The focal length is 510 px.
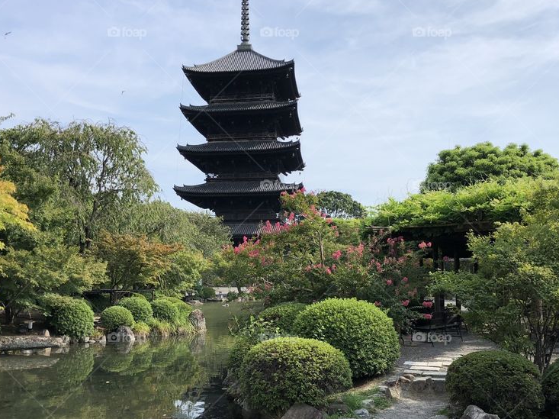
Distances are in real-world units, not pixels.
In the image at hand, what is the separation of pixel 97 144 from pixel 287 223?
32.9ft

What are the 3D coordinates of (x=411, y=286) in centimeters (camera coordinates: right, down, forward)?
(273, 160, 1065)

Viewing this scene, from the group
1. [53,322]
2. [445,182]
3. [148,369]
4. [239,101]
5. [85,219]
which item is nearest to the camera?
[148,369]

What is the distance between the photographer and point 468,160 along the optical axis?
23.8 m

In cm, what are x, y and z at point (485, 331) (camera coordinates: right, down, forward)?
(291, 173, 729)

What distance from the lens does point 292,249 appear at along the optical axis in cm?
1242

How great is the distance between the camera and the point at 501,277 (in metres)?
6.99

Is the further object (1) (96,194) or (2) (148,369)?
(1) (96,194)

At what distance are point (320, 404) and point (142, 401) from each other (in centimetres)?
355

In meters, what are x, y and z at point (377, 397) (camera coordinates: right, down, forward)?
(1.39, 2.65, 7.19)

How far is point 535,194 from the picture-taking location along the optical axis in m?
7.84

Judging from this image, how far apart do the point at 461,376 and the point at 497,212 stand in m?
4.53

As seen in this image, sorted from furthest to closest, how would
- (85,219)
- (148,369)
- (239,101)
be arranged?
(239,101), (85,219), (148,369)

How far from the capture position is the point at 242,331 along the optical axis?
920 centimetres

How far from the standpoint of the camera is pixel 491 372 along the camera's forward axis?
618cm

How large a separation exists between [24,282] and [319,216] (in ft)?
29.1

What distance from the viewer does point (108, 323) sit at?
54.1 feet

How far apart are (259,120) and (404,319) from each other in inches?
960

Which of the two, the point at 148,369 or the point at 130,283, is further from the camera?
the point at 130,283

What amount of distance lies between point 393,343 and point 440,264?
6.81m

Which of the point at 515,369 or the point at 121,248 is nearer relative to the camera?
the point at 515,369

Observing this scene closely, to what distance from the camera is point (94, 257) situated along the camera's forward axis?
55.9 feet

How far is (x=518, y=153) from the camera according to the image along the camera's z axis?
23504mm
